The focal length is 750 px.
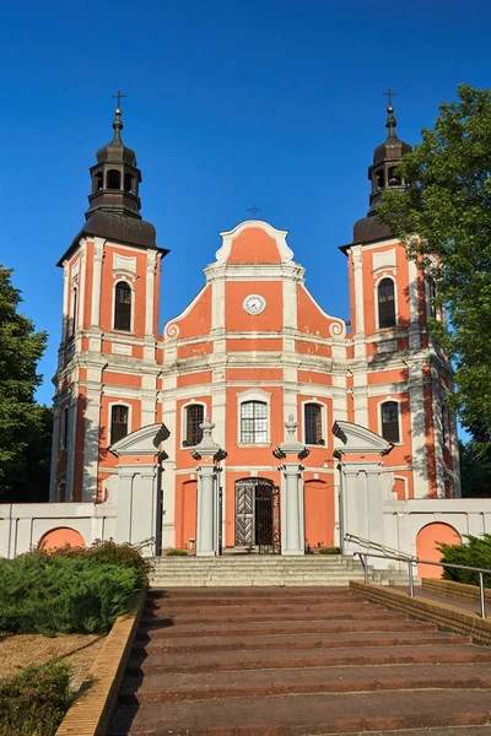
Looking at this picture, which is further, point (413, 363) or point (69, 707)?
point (413, 363)

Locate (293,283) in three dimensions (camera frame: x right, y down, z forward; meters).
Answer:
(1.98, -3.44, 30.55)

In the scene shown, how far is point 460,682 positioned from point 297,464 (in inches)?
428

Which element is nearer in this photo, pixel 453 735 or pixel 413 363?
pixel 453 735

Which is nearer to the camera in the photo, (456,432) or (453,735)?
(453,735)

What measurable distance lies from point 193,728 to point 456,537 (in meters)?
14.0

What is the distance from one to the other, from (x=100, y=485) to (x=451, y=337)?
1481 centimetres

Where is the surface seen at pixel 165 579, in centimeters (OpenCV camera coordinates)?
(-168, 443, 1565)

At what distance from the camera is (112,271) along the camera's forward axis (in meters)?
31.2

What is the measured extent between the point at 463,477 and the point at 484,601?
31.2 metres

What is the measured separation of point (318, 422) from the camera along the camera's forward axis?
29.7 metres

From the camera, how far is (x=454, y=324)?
2006 centimetres

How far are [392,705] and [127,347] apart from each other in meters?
24.6

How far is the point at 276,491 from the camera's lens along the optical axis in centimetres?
2223

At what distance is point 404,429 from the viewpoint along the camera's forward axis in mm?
28547

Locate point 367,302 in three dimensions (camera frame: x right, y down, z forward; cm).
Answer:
(502, -270, 3072)

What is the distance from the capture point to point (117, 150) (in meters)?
33.9

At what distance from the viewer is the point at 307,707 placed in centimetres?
732

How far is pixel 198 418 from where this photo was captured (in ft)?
97.6

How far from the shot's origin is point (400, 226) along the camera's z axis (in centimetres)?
2302

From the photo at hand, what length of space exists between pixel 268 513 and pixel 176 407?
6.28 m

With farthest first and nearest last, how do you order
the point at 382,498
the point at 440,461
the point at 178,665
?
the point at 440,461
the point at 382,498
the point at 178,665

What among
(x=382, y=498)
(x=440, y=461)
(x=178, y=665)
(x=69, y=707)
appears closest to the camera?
(x=69, y=707)
